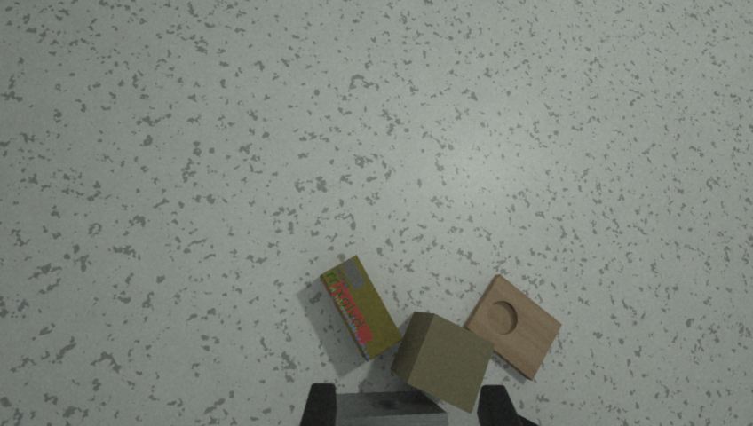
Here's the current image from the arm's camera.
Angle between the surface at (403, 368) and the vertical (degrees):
0
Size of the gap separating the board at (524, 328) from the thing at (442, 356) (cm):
0.5
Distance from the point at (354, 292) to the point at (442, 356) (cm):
7.3
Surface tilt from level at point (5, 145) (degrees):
0
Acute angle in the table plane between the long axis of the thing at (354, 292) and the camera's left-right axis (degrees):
60
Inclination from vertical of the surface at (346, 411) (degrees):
0
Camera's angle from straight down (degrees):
17
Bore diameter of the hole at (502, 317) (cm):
2.7
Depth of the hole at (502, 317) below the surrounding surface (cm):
0.6
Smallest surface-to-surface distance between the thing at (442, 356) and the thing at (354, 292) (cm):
0.7
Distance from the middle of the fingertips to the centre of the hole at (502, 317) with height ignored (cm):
12.4
